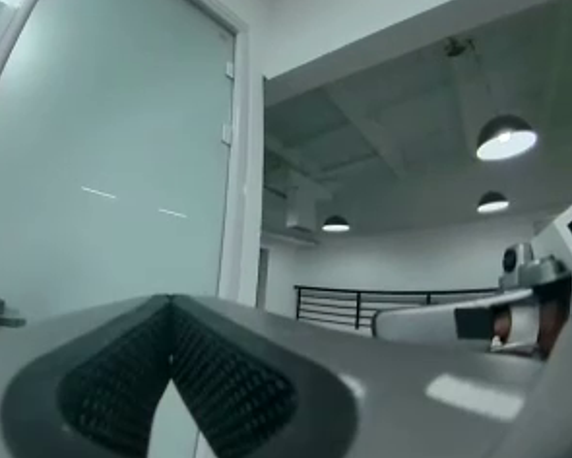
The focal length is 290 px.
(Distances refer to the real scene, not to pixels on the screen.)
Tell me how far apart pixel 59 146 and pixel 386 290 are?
5.79 metres

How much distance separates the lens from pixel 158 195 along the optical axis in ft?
2.54

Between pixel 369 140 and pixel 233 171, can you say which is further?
pixel 369 140

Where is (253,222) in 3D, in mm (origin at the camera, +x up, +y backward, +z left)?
(22, -1061, 114)

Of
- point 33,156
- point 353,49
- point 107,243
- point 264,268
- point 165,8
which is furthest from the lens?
point 264,268

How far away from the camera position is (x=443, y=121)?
4030mm

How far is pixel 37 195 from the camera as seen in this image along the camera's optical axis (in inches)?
19.24

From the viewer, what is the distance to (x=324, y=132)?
13.454 ft

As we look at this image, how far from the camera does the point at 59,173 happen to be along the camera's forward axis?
52.8 centimetres

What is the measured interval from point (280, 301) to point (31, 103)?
227.77 inches

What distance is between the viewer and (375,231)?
5.85 meters

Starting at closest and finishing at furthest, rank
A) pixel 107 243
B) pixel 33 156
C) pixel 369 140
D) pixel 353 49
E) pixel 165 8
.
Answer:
pixel 33 156 → pixel 107 243 → pixel 165 8 → pixel 353 49 → pixel 369 140

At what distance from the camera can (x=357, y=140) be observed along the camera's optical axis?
14.289 ft

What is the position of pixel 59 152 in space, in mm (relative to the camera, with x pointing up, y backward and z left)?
(162, -524, 519)

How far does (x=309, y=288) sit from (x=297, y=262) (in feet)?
1.84

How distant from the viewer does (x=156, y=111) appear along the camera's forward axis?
764 mm

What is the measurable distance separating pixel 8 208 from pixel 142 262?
14.71 inches

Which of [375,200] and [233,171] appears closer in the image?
[233,171]

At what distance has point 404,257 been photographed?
5.61 m

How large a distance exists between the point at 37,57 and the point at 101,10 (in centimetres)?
28.5

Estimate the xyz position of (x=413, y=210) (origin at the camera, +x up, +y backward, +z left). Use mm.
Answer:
(269, -5614, -2339)

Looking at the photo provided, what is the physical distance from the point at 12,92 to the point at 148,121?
0.39 m

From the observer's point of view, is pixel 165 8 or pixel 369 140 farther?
pixel 369 140
